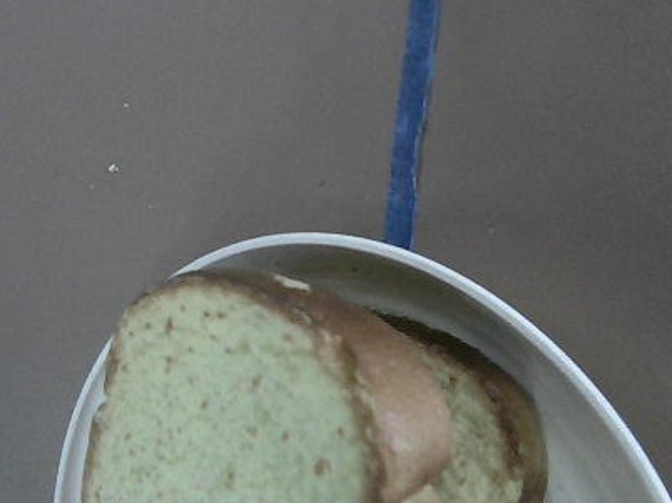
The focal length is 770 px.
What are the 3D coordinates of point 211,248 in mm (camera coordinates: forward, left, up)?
(266, 43, 1)

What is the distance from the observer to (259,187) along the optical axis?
25.5cm

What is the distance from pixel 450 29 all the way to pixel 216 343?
11.4cm

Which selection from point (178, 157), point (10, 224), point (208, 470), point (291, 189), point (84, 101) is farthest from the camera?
point (10, 224)

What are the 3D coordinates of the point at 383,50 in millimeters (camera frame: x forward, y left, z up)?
(231, -14, 60)

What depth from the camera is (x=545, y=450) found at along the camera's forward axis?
19.6cm

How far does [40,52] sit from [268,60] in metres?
0.123

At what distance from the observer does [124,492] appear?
0.184 m

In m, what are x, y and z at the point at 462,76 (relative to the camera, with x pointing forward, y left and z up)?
(0.217, -0.035, 0.049)

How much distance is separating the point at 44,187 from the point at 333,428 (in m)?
0.216

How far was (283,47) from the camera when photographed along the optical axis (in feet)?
0.823

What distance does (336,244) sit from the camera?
22.8cm

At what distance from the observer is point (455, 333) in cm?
21.0

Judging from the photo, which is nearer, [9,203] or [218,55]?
[218,55]

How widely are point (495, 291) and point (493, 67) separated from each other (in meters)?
0.061

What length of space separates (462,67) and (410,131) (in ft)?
0.075

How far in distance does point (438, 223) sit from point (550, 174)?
3.4 centimetres

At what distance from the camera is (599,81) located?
0.198 meters

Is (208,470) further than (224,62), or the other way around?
(224,62)

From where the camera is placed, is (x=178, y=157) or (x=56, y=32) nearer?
(x=178, y=157)

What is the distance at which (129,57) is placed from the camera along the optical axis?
29.0 cm

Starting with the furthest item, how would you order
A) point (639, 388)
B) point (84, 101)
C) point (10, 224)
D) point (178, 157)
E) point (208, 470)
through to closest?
point (10, 224), point (84, 101), point (178, 157), point (639, 388), point (208, 470)

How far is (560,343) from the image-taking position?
0.201 meters
